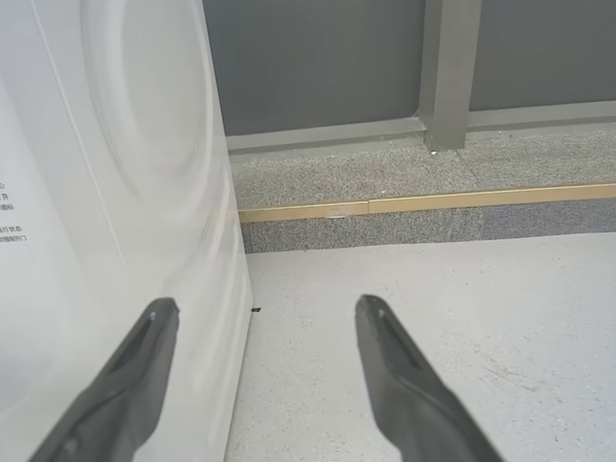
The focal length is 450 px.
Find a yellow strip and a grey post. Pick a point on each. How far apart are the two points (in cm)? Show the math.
Yellow strip: pixel (504, 193), depth: about 89.0 cm
Grey post: pixel (451, 31), depth: about 91.4 cm
Difference in the image plane: about 35.3 cm
Depth difference = 91.4 - 89.0 = 2.4 cm
Total distance = sqrt(difference in the image plane^2 + depth difference^2) = sqrt(35.3^2 + 2.4^2) = 35.4 cm
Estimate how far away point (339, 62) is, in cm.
101.5
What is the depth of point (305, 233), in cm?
96.8
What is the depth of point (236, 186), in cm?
103.9
